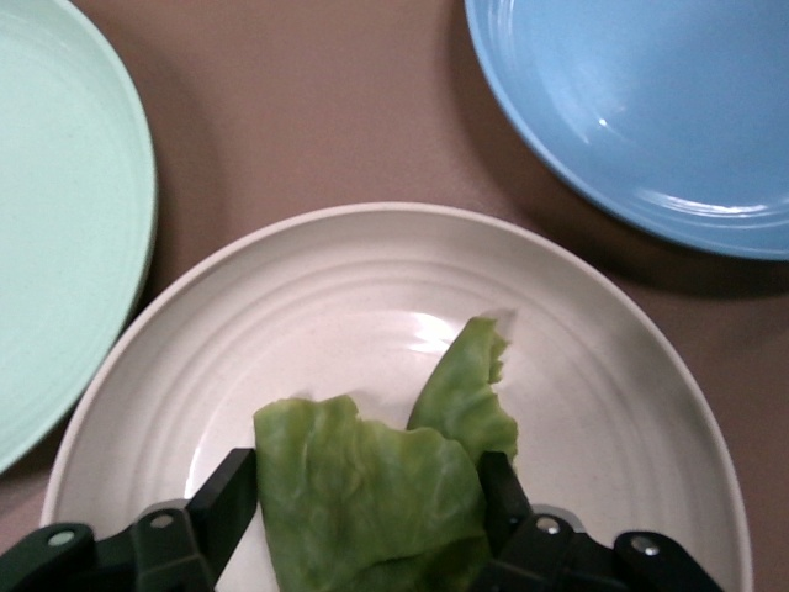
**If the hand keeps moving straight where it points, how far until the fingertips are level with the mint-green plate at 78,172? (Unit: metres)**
0.019

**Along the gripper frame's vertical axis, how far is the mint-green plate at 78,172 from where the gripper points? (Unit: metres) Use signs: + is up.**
0.109

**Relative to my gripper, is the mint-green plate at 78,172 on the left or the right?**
left

